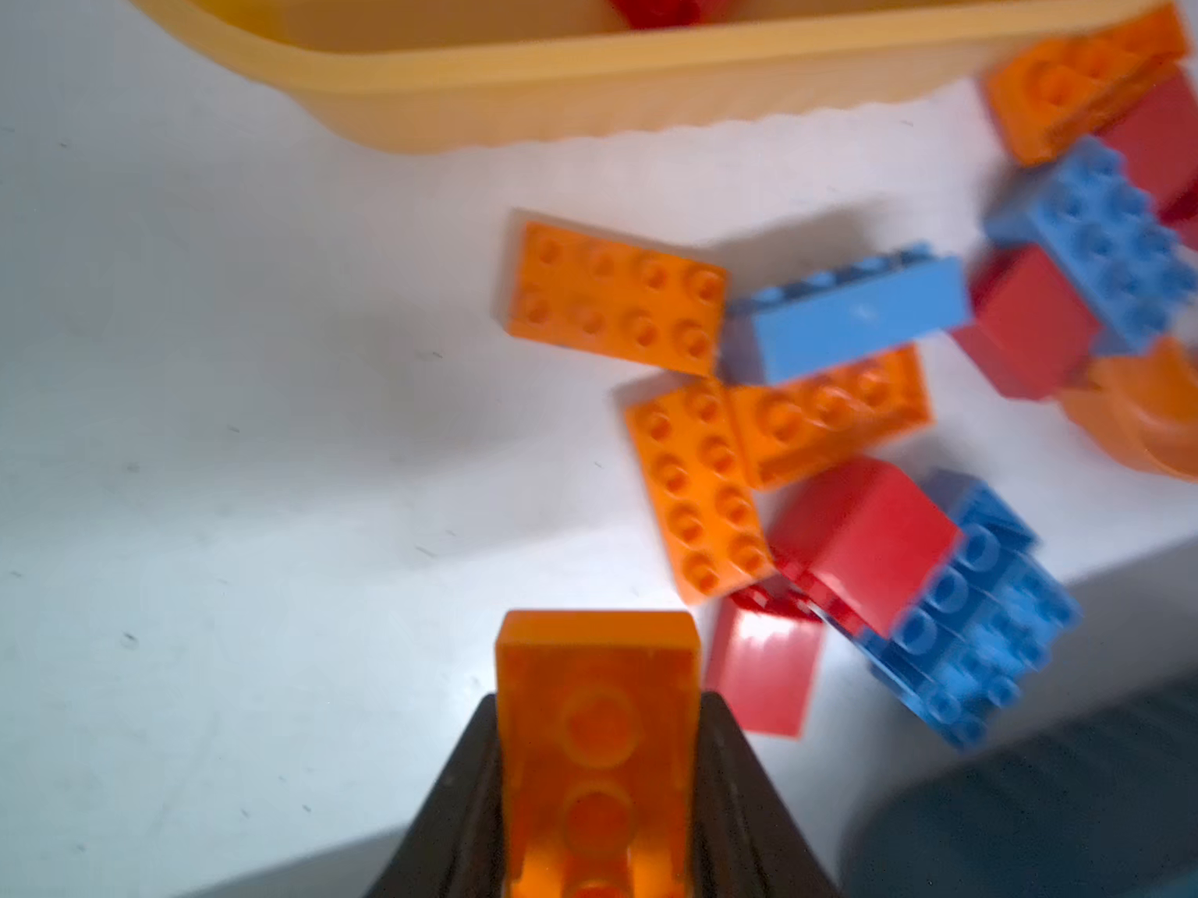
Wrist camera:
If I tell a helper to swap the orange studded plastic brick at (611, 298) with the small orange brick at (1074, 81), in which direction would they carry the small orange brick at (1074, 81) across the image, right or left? left
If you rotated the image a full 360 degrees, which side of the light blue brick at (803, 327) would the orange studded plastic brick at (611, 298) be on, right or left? left
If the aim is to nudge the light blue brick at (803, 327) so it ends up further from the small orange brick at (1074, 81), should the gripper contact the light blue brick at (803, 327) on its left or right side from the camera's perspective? right
